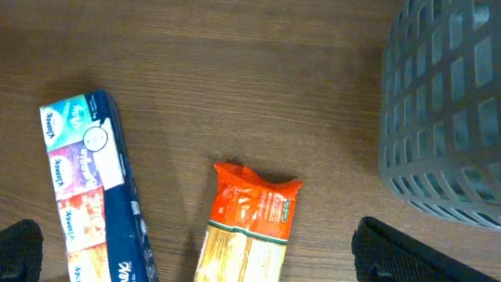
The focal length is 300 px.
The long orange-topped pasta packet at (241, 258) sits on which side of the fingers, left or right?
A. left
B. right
B
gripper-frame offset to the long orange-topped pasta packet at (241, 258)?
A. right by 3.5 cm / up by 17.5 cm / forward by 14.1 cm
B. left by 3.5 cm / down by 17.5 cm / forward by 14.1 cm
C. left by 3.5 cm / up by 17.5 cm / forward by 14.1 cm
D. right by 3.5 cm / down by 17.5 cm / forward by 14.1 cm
D
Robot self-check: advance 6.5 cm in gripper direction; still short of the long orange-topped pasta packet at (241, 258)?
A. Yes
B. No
A
